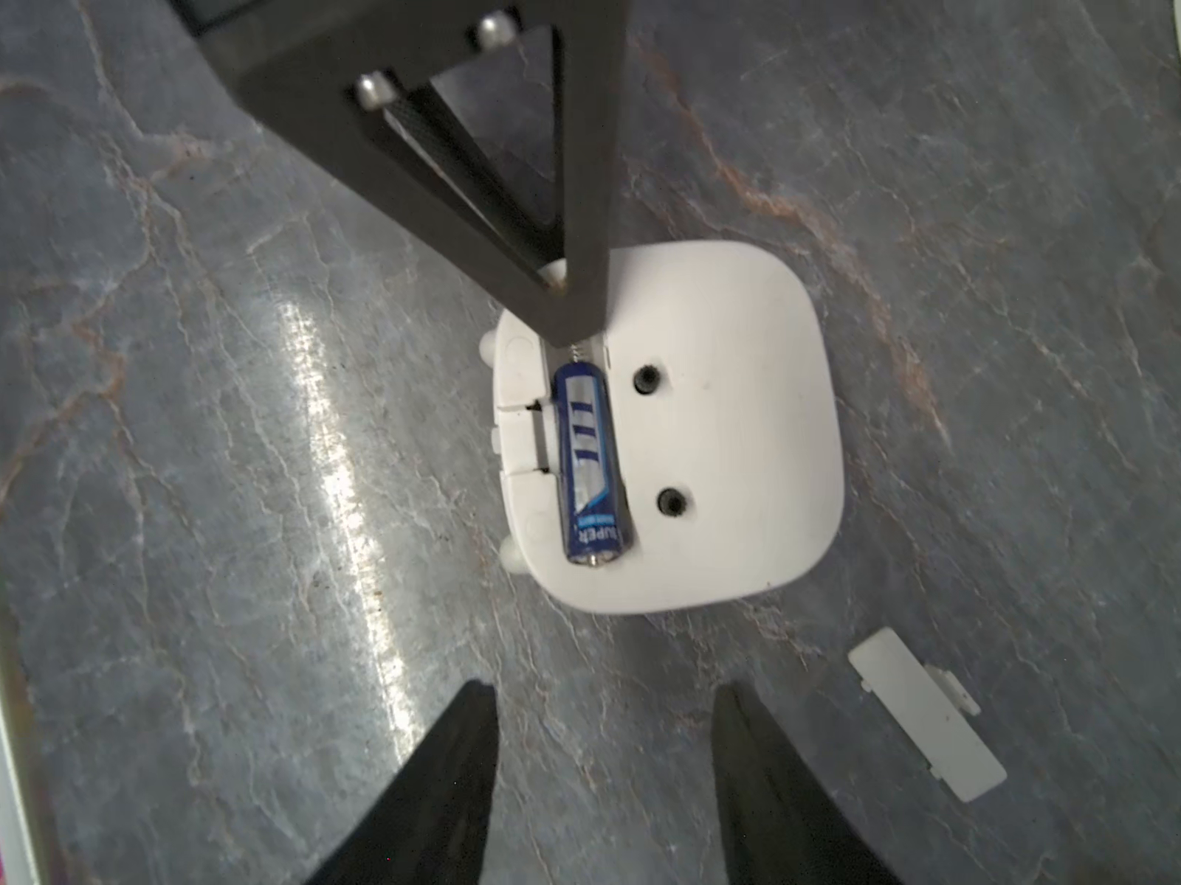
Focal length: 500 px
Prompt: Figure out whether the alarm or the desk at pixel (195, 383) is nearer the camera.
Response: the alarm

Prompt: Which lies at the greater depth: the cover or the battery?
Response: the cover

